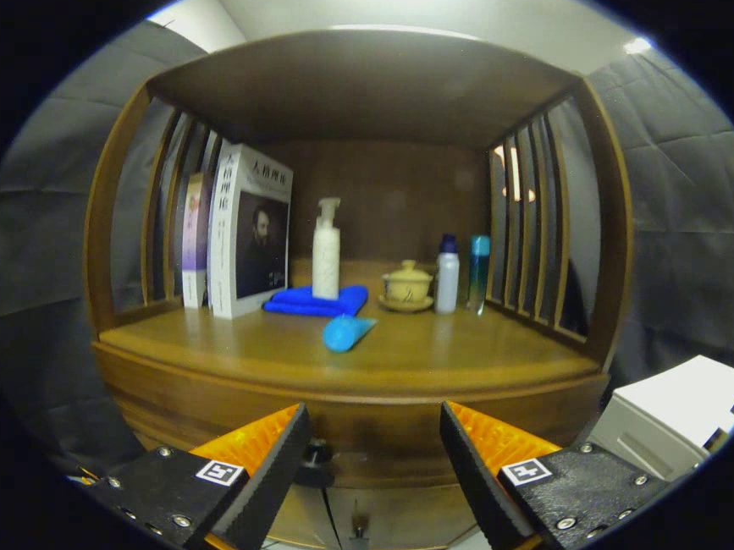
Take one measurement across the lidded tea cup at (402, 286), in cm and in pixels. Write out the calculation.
Physical size ~ 7.0 cm
Opposite edges: (383, 286), (430, 286)
Size in pixels = 430 - 383 = 47 px
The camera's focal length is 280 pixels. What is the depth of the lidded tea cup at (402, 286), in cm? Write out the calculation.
Distance from the camera = focal length * physical size / size in pixels = 280 * 7.0 / 47 = 41.7 cm
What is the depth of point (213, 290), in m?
0.326
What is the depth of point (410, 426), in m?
0.175
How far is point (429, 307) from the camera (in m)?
0.446
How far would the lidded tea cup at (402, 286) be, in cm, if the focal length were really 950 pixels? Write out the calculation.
Distance from the camera = focal length * physical size / size in pixels = 950 * 7.0 / 47 = 141.5 cm
